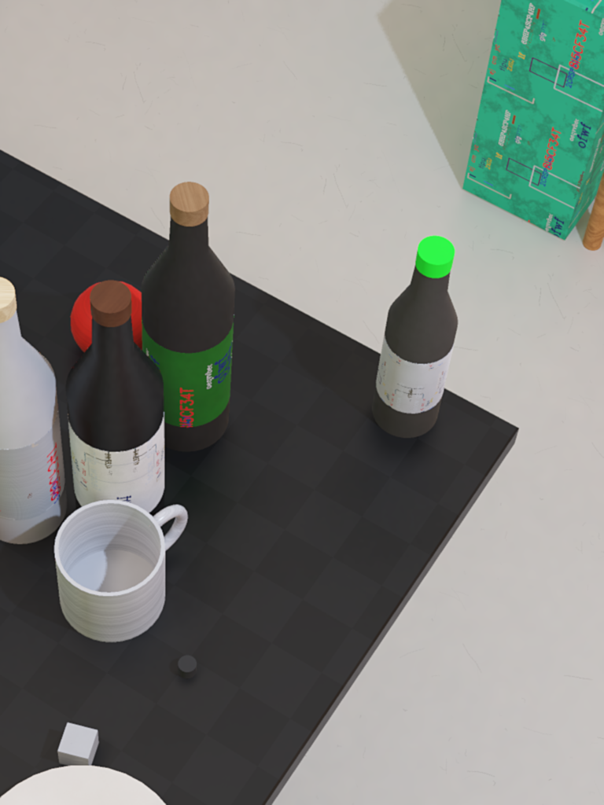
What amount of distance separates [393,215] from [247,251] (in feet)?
0.749

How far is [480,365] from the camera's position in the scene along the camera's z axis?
2474 mm

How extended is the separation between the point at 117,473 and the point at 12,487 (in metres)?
0.088

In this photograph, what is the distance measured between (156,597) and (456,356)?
1107 mm

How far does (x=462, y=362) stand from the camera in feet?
8.118

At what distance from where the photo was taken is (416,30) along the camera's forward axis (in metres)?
2.833

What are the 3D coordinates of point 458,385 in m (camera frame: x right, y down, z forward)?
(0.215, -0.023, 2.452)

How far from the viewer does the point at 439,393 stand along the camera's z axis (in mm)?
1558

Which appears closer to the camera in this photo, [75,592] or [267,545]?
[75,592]

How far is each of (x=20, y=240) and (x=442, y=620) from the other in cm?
83.0

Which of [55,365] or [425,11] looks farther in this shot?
[425,11]

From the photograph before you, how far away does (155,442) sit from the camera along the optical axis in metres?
1.414

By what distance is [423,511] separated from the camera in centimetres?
155.5

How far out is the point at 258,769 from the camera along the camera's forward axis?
141.3cm

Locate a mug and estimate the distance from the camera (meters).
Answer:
[112,564], 1.503 meters

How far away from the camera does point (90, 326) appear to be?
157.4cm

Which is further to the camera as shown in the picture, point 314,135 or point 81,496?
point 314,135

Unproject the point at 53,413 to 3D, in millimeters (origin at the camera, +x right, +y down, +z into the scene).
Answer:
(-195, 8, 1393)
